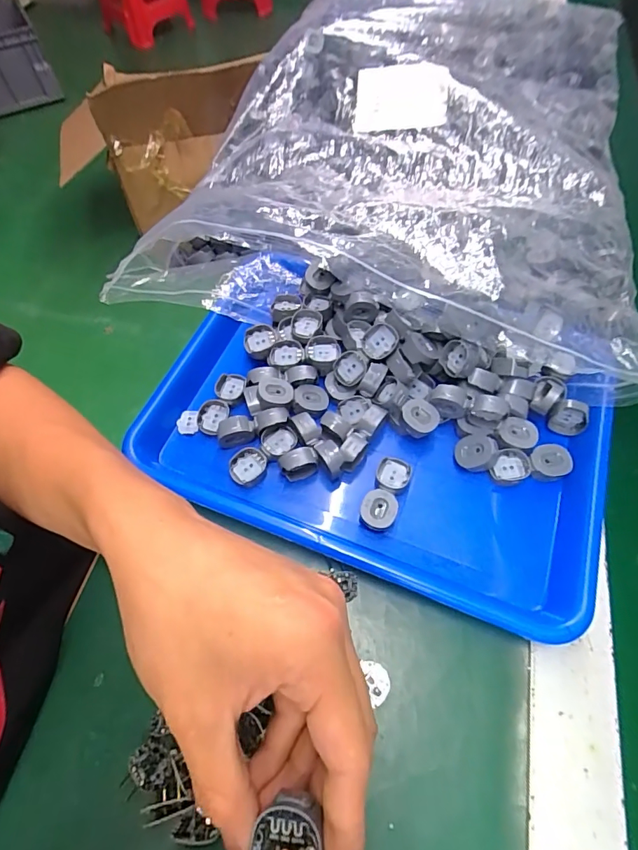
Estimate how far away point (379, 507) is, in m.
0.314
